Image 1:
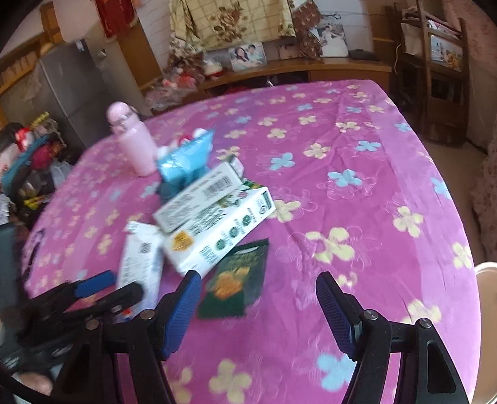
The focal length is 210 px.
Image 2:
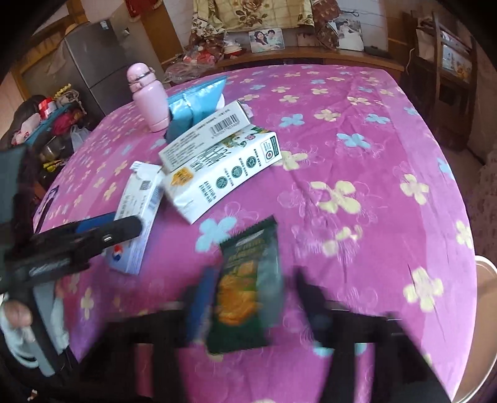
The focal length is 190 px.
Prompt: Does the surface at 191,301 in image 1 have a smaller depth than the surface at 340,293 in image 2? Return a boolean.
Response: true

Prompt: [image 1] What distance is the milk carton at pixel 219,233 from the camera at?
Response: 18.6 centimetres

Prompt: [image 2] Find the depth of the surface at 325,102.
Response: 26.7 centimetres

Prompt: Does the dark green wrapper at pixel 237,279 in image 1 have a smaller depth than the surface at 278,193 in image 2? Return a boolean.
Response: true

